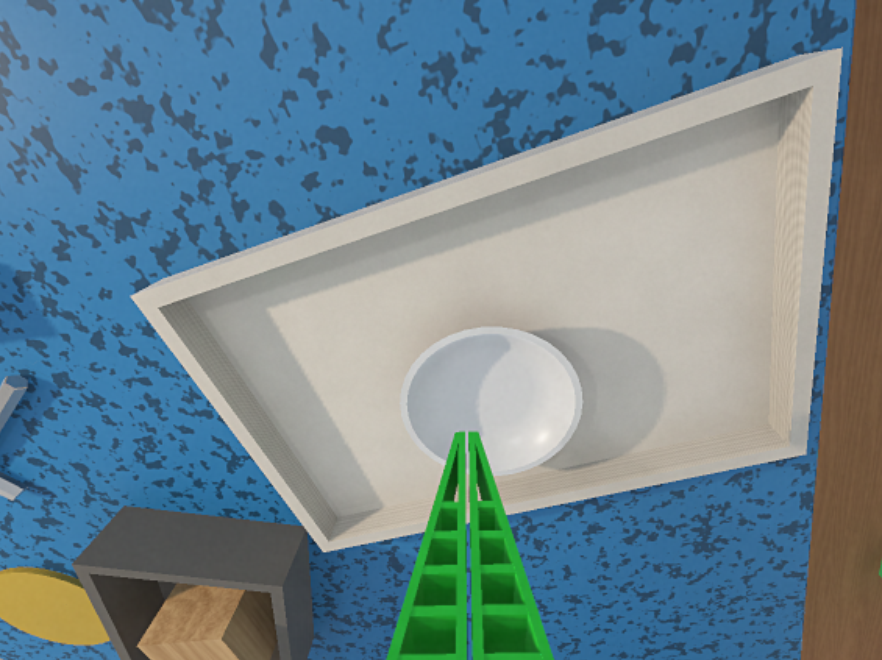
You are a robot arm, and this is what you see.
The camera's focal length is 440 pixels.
Suppose you drive the end effector forward by 7.9 centimetres. Would you still come up short of the tray @ (199,562)? Write 1 for yes and 0 for no.
Answer: 0
Does the hand's line of travel pass the surface at (461,228) at a distance of 3 centimetres or less? Write 1 for yes and 0 for no.
Answer: 0
In which direction and by how much should the end effector translate sideways to align with the coaster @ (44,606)? Round it.
Answer: 29 centimetres left, approximately.
how far to the bowl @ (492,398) from the fingertips
Round it.
Answer: Close to 7 centimetres.
